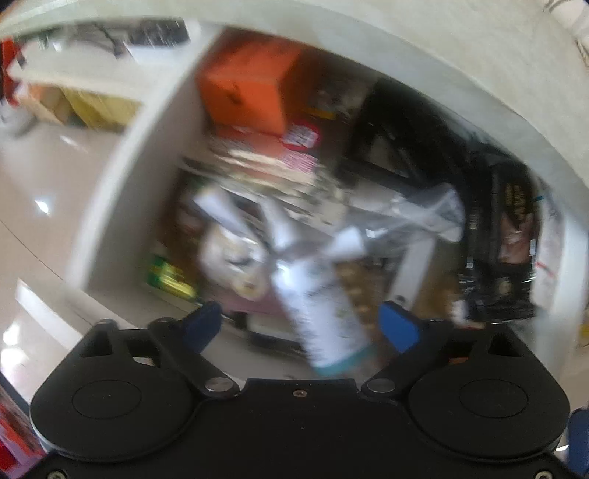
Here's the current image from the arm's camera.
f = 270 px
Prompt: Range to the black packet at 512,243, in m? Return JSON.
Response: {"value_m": 0.155}

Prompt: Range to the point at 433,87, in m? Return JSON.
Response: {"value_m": 0.108}

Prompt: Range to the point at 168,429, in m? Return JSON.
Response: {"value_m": 0.041}

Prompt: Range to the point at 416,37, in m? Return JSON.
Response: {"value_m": 0.090}

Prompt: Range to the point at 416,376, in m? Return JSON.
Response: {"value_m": 0.062}

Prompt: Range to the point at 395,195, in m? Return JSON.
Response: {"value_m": 0.183}

